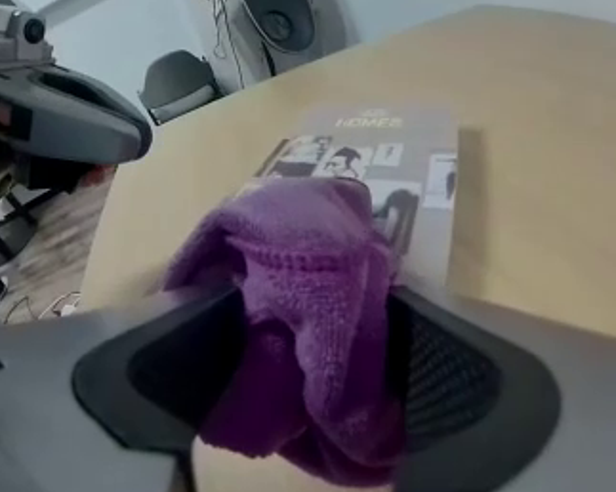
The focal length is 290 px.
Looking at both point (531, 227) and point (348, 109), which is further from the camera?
point (348, 109)

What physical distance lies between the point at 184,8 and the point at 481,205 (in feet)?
8.06

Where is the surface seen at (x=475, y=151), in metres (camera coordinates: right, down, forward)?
(0.160, -0.080, 0.238)

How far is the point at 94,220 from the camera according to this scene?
1.80 m

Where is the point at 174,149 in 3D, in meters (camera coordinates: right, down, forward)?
(-0.211, -0.140, 0.406)

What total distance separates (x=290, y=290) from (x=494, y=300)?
13.6 cm

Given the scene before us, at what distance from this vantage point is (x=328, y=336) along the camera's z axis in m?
0.09

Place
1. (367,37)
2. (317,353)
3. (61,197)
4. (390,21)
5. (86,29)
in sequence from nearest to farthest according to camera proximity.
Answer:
(317,353)
(390,21)
(367,37)
(86,29)
(61,197)

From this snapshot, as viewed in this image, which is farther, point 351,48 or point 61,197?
point 61,197

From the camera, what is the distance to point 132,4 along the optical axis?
1.41m

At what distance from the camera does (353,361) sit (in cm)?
9.3

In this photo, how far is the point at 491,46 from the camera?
1.220 feet

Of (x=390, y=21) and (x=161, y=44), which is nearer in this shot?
(x=390, y=21)

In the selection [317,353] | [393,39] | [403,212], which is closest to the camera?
[317,353]

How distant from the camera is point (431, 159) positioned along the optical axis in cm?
19.5

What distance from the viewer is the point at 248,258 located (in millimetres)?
92

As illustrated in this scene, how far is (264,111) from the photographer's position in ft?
1.36

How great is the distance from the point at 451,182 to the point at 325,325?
14.1 centimetres

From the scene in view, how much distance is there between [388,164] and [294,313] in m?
0.15

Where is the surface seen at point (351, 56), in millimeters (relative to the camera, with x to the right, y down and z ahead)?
(94, -380, 493)

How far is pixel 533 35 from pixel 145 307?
0.68 m

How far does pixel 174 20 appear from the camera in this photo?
1.61 m

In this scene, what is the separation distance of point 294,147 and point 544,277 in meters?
0.22
